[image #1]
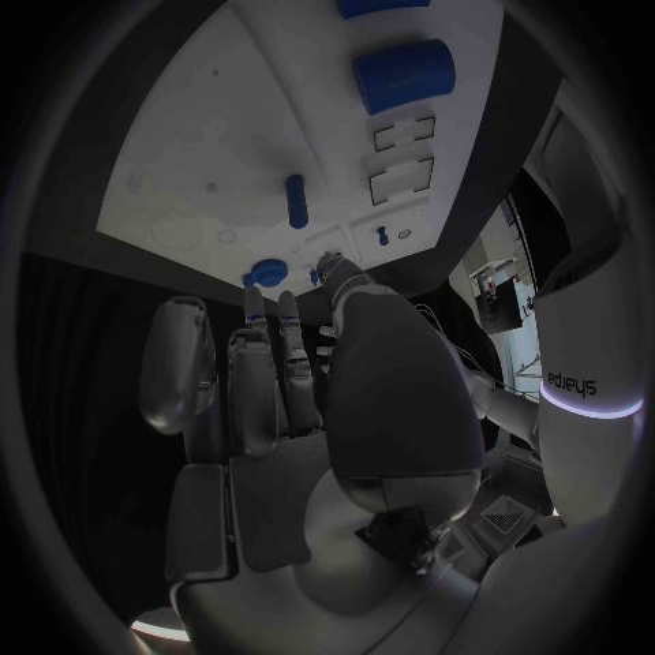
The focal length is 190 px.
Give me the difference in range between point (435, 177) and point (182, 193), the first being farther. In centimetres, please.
~5.7 cm
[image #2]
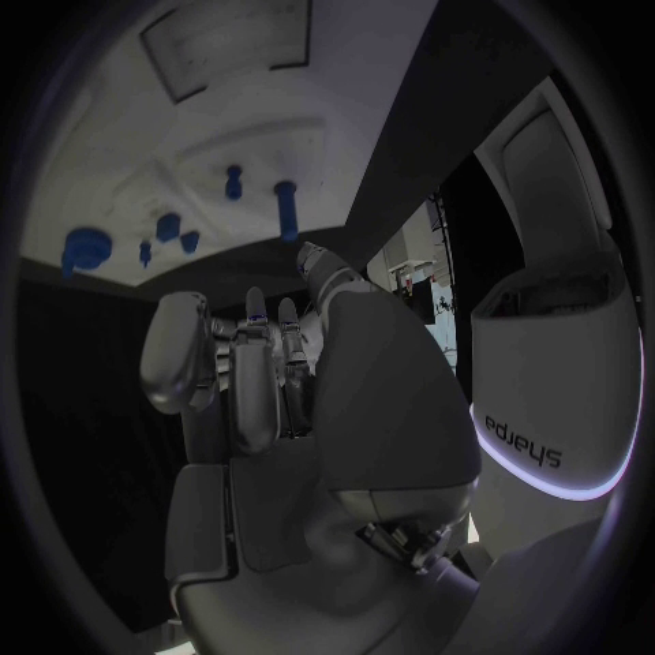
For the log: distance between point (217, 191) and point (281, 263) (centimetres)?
~24.7 cm
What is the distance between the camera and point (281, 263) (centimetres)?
~37.7 cm
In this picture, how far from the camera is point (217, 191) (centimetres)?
~13.1 cm
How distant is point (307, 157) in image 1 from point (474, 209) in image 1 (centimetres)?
~29.5 cm
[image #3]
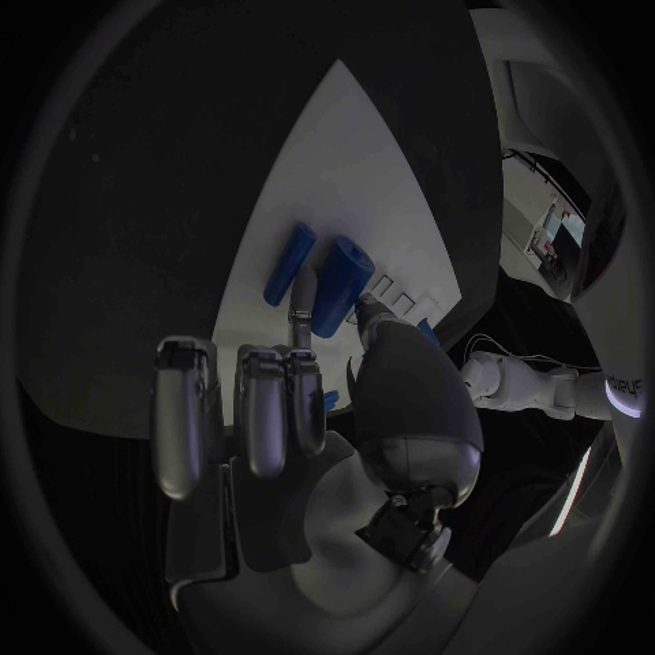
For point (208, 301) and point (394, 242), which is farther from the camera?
point (394, 242)
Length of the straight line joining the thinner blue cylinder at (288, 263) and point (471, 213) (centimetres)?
~22.5 cm
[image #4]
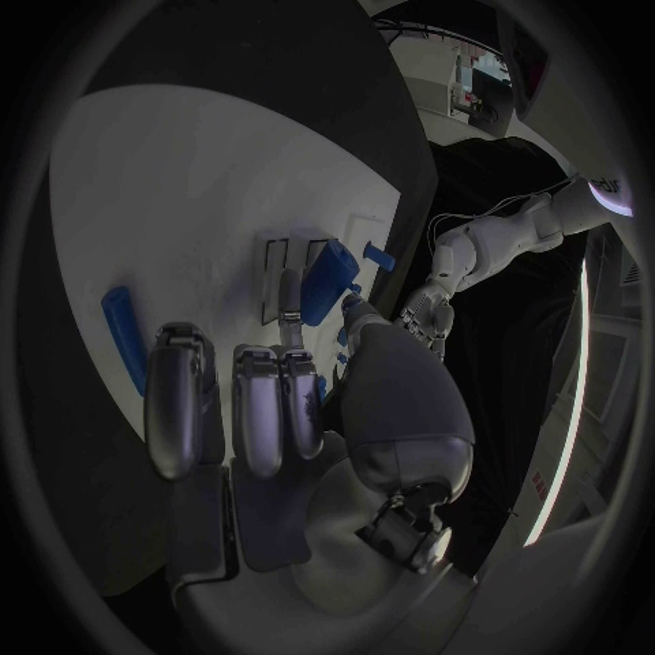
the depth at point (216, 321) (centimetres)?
~11.5 cm
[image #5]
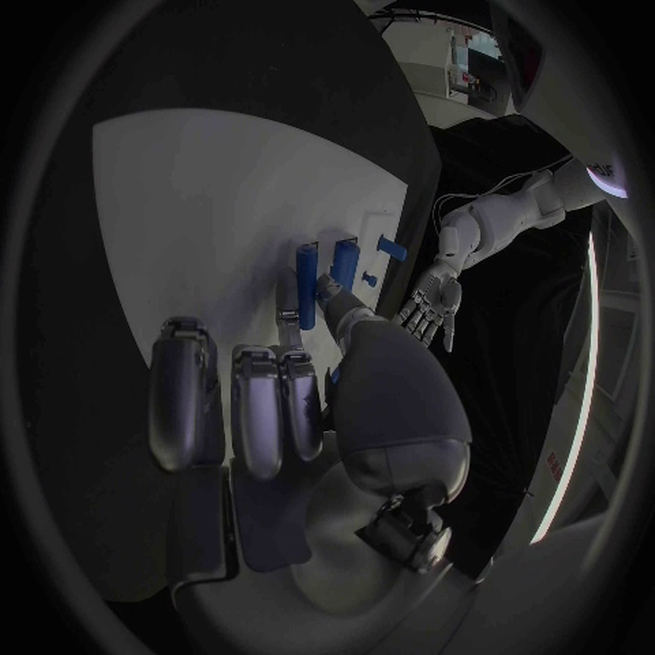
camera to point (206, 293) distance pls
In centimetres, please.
~9.9 cm
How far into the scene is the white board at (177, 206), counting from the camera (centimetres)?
~6.6 cm
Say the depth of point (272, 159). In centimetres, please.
~9.5 cm
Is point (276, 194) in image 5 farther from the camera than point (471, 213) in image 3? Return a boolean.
false
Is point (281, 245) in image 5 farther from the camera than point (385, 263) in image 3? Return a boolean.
false
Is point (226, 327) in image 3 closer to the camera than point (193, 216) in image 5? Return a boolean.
false
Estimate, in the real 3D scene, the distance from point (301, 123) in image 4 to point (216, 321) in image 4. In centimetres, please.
~12.6 cm
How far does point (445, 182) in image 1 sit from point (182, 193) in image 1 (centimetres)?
~28.6 cm
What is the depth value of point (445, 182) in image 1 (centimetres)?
~17.3 cm
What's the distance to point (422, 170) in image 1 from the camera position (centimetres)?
~13.8 cm
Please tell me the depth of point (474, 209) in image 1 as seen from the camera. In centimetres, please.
~22.6 cm
